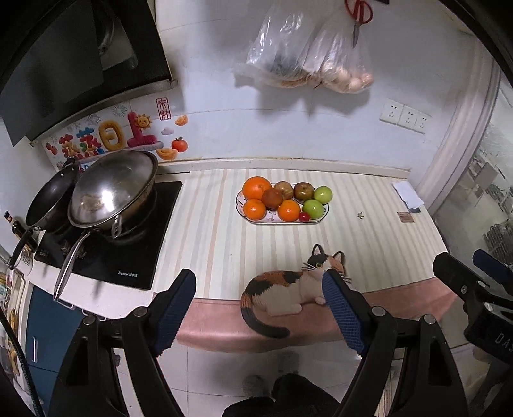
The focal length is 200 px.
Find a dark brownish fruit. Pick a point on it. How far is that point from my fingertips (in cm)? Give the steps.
Where the fingertips would meet: at (257, 269), depth ≈ 13.1 cm
Dark brownish fruit: at (271, 197), depth ≈ 50.6 cm
Forward = object depth - fingertip depth = 50.6 - 13.1 = 37.5 cm
Right of the fingertips ≈ 3.6 cm
Down from the fingertips ≈ -8.7 cm
Distance = √(forward² + right² + down²) = √(37.5² + 3.6² + (-8.7)²) = 38.7 cm
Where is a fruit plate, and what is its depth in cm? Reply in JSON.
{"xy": [271, 217], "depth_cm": 55.3}
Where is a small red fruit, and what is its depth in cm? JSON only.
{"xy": [179, 144], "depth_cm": 61.9}
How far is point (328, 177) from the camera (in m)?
0.687
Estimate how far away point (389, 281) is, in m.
0.429
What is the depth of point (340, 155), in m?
0.668
